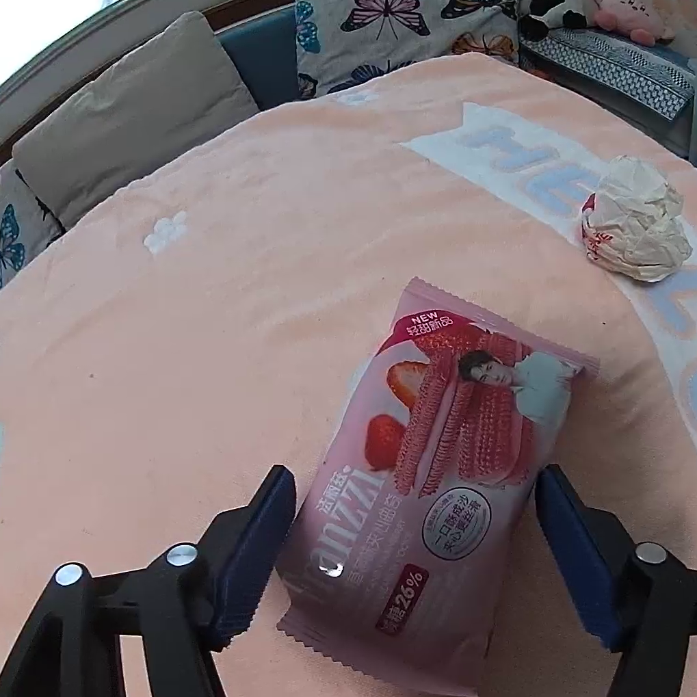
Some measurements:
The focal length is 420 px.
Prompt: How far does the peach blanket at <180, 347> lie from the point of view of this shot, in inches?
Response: 7.6 in

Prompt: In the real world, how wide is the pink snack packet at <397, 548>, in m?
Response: 0.055 m

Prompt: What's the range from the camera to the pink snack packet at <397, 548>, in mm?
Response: 100 mm

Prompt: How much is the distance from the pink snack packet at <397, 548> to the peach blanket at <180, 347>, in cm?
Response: 15.7 cm

